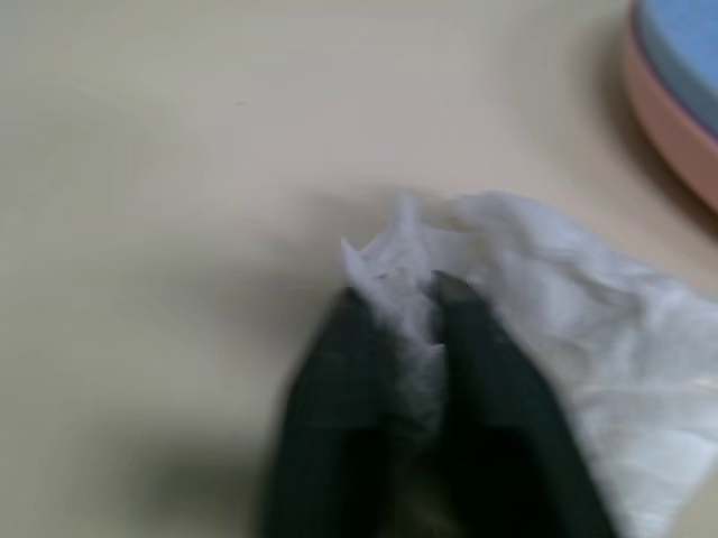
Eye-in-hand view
Query: Calculate the distance from the crumpled white tissue at column 561, row 304 to the spot at column 217, row 415. Tell me briefly.
Result: About 7.2 centimeters apart.
Query: Tell me if the spot at column 519, row 378 is farther away than the crumpled white tissue at column 561, row 304. (Y/N)
Result: N
Query: How far is the spot at column 695, row 324 from me, looking through this camera? Tell me briefly.
Result: Depth: 8.1 centimeters.
Query: Depth to the spot at column 662, row 318, please. Answer in a sentence.
Result: The depth is 8.1 centimeters.
Query: Please compute the straight-line distance between the spot at column 662, row 318 and the spot at column 695, row 324. Tell me briefly.
Result: Close to 0.6 centimeters.
Query: Estimate the distance from the camera to the spot at column 399, row 452. Tell me briefly.
Result: Close to 7.1 centimeters.
Query: the depth at the spot at column 627, row 369? Tell me briefly.
Result: Estimated at 7.9 centimeters.
